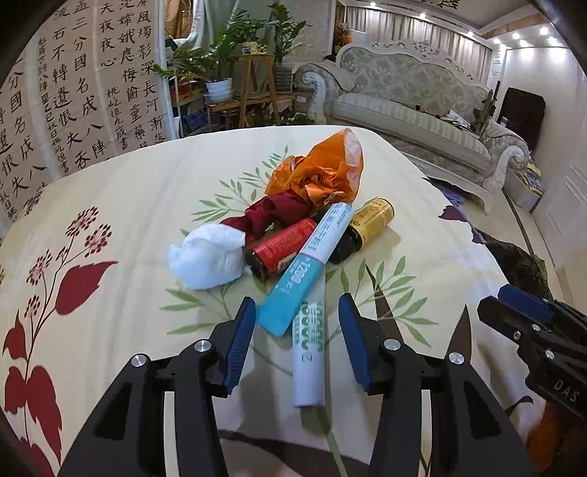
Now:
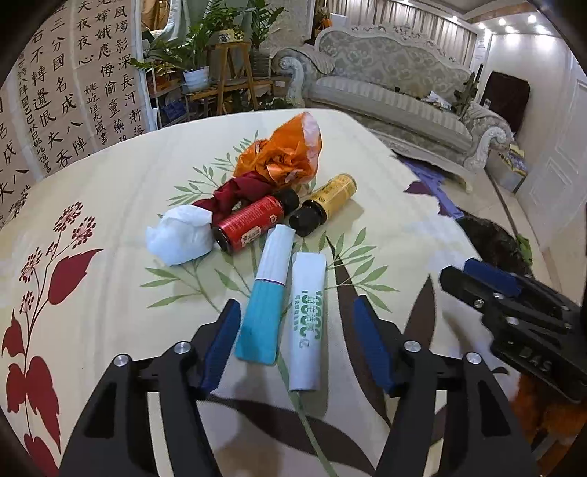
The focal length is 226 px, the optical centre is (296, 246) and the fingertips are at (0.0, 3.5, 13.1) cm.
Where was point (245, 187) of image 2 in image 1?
[280, 207]
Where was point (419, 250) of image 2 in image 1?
[457, 280]
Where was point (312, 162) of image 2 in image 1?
[353, 184]
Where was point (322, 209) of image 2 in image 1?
[357, 235]
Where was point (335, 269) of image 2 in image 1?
[376, 301]
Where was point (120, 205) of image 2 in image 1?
[139, 215]
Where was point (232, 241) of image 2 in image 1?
[268, 268]
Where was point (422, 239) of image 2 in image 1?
[459, 268]
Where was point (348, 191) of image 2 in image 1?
[385, 217]
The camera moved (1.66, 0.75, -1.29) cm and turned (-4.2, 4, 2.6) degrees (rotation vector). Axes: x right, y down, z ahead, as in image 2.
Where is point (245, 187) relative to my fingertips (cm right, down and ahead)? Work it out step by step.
Match in image 1: (280, 207)
Lens distortion: too large to triangulate
Depth ~ 16.3 cm
Right of the camera ~ -3.9 cm
Down from the camera ~ -4.5 cm
From the fingertips = (right, down, depth) - fingertips = (-3.9, -4.5, 16.3) - (0.0, 3.5, 13.1) = (-3.9, -8.0, 3.2) cm
Between the fingers? no
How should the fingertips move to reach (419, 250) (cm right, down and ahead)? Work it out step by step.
Match in image 1: (457, 280)
Lens distortion: too large to triangulate
Depth ~ 17.5 cm
Right of the camera ~ 10.7 cm
Down from the camera ~ 0.3 cm
From the fingertips = (right, down, depth) - fingertips = (10.7, 0.3, 17.5) - (0.0, 3.5, 13.1) = (10.7, -3.2, 4.4) cm
Between the fingers? no
